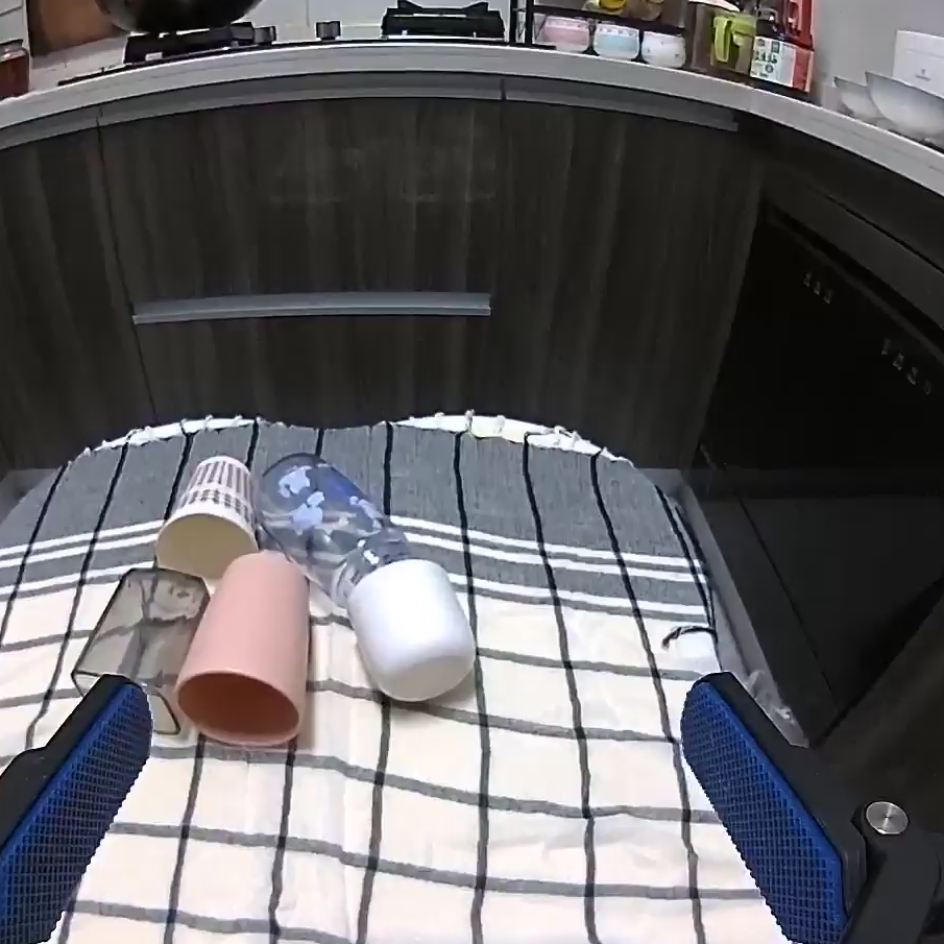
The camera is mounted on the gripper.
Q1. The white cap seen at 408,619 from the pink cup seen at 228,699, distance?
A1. 0.122 m

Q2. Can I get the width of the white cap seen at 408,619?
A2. 0.065 m

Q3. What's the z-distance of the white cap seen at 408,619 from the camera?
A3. 0.363 m

